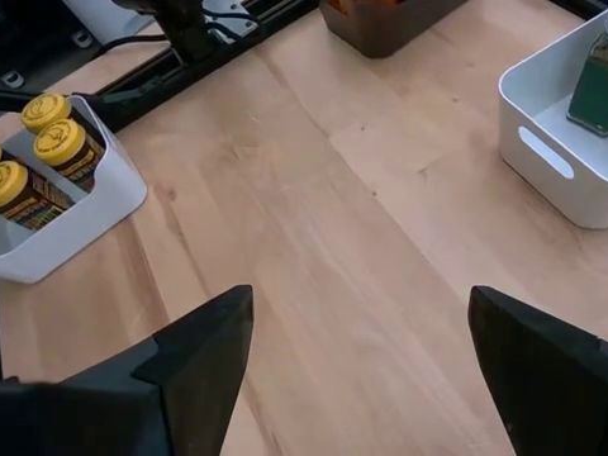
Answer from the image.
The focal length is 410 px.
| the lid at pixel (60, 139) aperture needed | 48mm. |
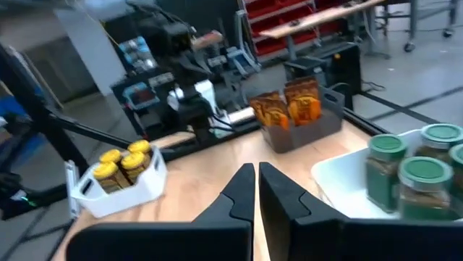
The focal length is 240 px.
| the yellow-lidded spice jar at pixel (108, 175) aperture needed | 51mm. |
